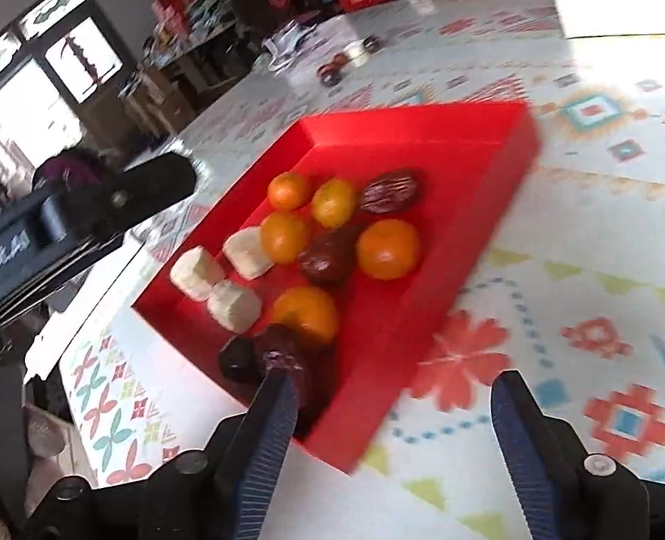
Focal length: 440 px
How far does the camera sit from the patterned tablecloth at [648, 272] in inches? around 6.4 inches
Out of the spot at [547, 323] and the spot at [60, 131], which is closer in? the spot at [547, 323]
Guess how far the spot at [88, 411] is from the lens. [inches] around 13.2 inches
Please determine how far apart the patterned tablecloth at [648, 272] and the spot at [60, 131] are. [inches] around 209.2 inches
